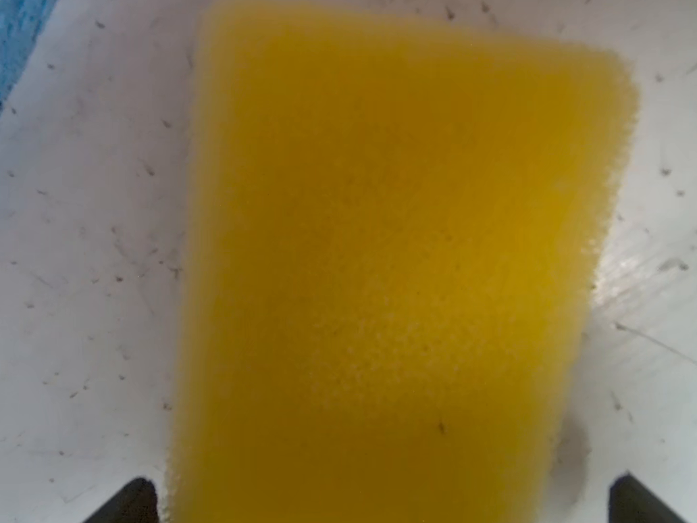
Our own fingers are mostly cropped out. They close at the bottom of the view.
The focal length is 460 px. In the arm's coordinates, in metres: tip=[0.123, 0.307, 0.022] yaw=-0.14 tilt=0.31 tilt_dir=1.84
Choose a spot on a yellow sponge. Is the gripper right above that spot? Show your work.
Yellow sponge: pixel (397, 436)
Going straight down, the gripper lands at: (386, 502)
Error right in the picture ~ 0.003 m
Error up in the picture ~ 0.021 m
Picture right, in the arm's axes = (cos(yaw), sin(yaw)) = (cos(-0.14), sin(-0.14)) = (0.990, -0.140)
Picture up, in the arm's axes = (-sin(yaw), cos(yaw)) = (0.140, 0.990)
Move = error right * picture right + error up * picture up = 0.003 * (0.990, -0.140) + 0.021 * (0.140, 0.990) = (0.006, 0.020) m
Goal = tip + move = (0.123, 0.307) + (0.006, 0.020) = (0.129, 0.327) m
Length of the move = sqrt(0.006**2 + 0.020**2) = 0.021 m
Lined up (within 0.02 m)? 0.021 >= 0.02, so no
